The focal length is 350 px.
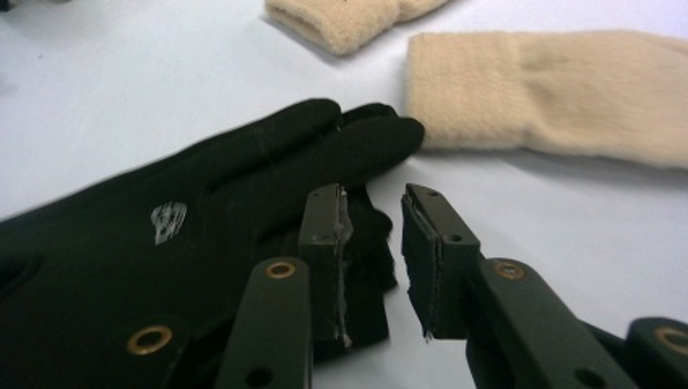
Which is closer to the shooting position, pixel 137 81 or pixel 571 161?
pixel 571 161

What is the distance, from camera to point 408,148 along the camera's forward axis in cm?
14.9

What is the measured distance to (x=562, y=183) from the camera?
0.158 metres

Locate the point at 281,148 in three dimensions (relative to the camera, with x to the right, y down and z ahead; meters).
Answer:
(-0.028, -0.021, 0.159)

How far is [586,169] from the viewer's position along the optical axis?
0.161 meters

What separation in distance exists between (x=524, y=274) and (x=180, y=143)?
0.552ft

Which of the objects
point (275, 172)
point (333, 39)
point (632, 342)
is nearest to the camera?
point (632, 342)

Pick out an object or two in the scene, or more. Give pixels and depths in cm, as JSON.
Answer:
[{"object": "black glove", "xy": [202, 235], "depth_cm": 13.0}]

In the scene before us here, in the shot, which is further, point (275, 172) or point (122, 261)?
point (275, 172)

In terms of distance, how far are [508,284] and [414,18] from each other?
0.206 metres

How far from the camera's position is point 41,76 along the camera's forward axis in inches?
8.22

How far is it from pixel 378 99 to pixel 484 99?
0.055 meters

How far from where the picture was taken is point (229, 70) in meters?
0.206

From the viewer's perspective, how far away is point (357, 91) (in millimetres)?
194

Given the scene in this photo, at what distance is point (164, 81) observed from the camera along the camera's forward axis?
0.204 m

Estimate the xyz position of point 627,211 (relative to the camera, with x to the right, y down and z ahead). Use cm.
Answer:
(12.2, 0.7, 15.0)

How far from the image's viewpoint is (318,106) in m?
0.171

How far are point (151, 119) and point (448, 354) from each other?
0.183 m
